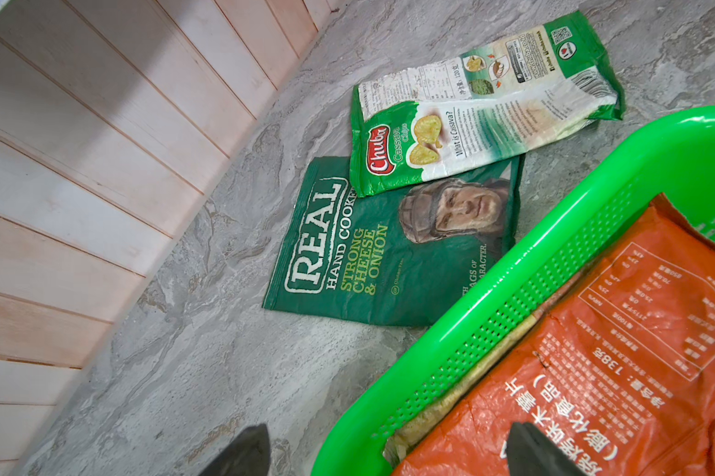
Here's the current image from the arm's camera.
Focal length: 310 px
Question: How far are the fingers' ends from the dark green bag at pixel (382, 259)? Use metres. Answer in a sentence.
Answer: The dark green bag at pixel (382, 259) is located 0.229 meters from the end effector's fingertips.

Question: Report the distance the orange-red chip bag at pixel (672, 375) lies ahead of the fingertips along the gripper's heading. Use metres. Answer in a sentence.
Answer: The forward distance from the fingertips along the tool axis to the orange-red chip bag at pixel (672, 375) is 0.074 meters.

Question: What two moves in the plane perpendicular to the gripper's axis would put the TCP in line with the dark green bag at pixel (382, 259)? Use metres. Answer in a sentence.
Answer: The alignment correction needed for the dark green bag at pixel (382, 259) in the gripper's frame is 0.006 meters left and 0.055 meters down.

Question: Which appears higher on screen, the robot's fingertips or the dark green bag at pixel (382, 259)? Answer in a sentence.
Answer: The dark green bag at pixel (382, 259) is higher in the shot.

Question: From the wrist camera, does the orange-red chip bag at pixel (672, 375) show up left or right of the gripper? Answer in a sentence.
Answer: To line up with the orange-red chip bag at pixel (672, 375), the gripper must shift right.

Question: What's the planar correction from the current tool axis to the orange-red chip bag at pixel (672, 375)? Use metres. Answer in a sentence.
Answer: The alignment correction needed for the orange-red chip bag at pixel (672, 375) in the gripper's frame is 0.172 meters right and 0.055 meters down.

